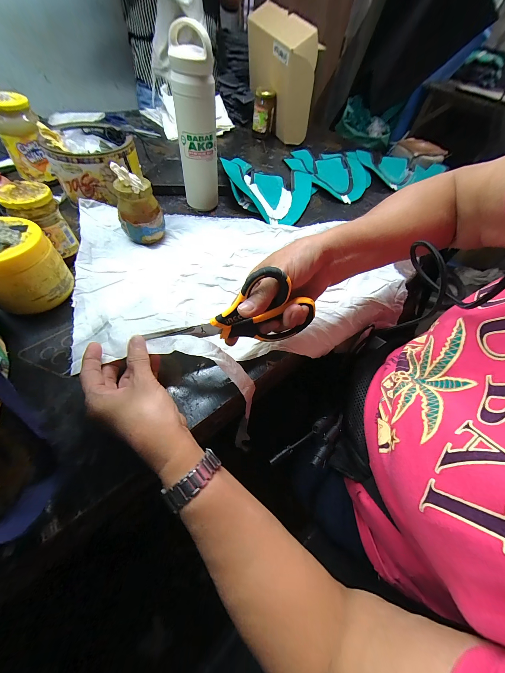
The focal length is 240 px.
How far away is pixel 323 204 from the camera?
56.4 cm

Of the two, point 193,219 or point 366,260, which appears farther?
point 193,219

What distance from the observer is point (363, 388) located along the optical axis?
331 mm

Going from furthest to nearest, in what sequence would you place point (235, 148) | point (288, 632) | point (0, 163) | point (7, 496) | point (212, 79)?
point (235, 148), point (0, 163), point (212, 79), point (7, 496), point (288, 632)

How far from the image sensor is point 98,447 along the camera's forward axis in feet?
0.808

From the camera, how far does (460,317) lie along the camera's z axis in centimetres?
21.4

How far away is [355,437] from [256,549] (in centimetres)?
19.0

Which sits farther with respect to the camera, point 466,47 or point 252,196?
point 466,47

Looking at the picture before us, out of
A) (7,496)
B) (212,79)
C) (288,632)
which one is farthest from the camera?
(212,79)

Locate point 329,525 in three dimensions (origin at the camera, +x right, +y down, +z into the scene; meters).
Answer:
(0.115, 0.283, 0.357)

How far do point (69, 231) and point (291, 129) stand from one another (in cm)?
78.9

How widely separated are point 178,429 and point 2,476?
178 millimetres

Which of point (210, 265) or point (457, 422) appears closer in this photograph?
point (457, 422)

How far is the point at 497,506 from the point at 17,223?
1.675 feet

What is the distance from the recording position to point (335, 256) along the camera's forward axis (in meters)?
0.249

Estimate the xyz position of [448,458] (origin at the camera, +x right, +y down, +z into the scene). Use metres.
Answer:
(0.135, 0.084, 0.165)

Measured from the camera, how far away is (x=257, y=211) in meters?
0.509

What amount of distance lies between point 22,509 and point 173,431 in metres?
0.120

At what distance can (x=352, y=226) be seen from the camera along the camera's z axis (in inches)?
10.20

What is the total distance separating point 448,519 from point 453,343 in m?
0.136

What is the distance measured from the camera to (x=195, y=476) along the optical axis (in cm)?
19.5

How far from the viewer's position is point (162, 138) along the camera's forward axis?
712mm

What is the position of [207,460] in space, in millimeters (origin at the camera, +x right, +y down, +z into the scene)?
(-40, 110, 212)
